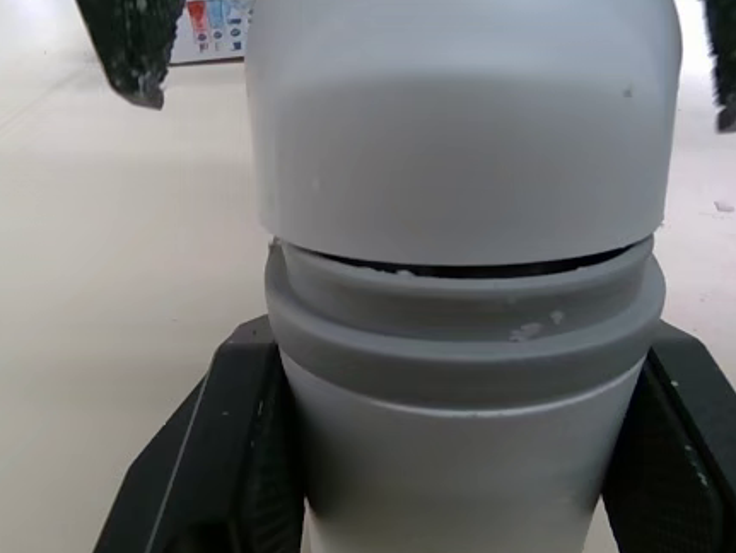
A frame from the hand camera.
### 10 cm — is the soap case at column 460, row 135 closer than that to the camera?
Yes

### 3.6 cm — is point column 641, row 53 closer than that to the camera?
No

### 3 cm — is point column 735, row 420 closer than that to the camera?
No

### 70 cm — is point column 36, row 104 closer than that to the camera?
Yes

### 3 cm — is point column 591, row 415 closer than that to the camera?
No

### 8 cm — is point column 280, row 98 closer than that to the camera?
Yes

